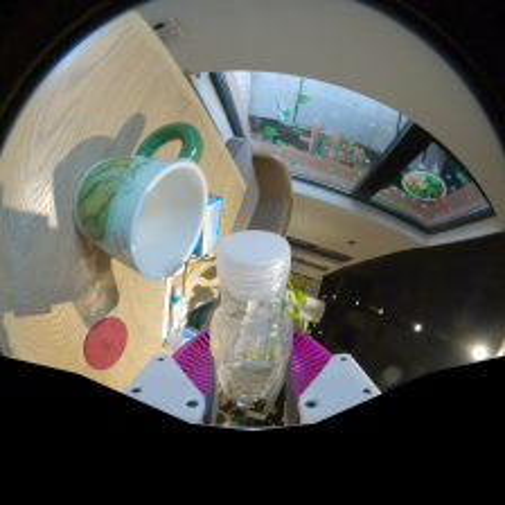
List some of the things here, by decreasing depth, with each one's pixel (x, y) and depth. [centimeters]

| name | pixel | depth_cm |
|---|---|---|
| brown chair | [269, 188] | 135.3 |
| blue white box | [208, 237] | 37.1 |
| red round coaster | [104, 343] | 17.8 |
| white green mug | [147, 215] | 15.8 |

